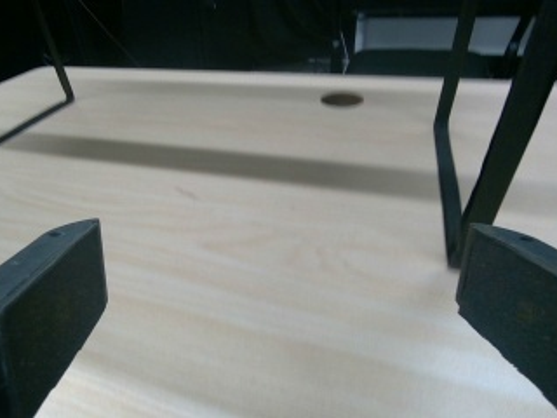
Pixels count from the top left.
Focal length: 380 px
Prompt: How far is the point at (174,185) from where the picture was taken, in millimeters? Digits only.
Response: 355

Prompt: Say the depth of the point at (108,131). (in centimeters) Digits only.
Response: 45.2

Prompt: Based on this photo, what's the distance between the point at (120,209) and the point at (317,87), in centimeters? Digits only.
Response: 34.4

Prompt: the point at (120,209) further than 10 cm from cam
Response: yes

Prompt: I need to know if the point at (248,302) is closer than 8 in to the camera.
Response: no

